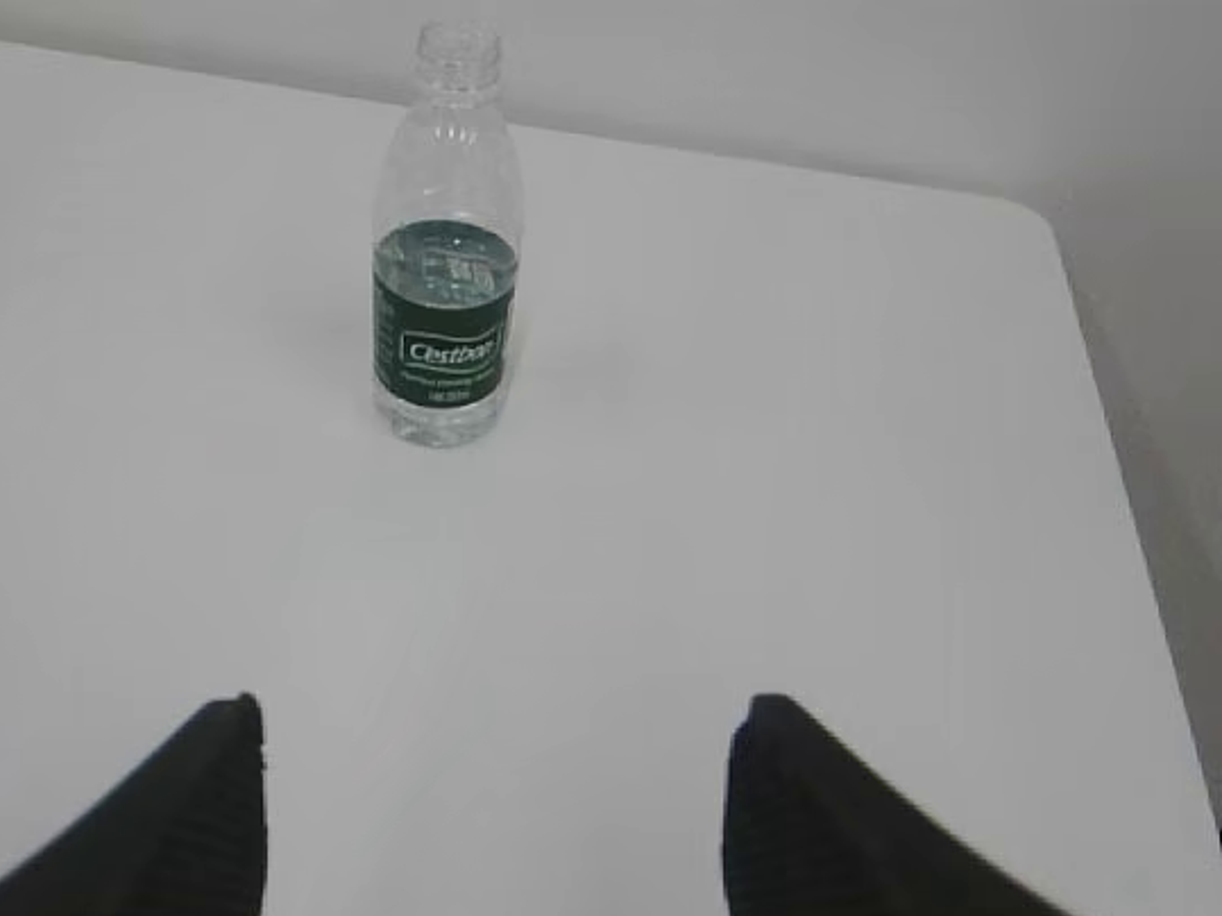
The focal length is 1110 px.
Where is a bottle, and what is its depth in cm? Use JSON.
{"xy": [447, 198], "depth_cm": 40.7}
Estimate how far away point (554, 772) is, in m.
0.387
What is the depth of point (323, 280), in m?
0.562
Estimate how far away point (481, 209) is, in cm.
41.1
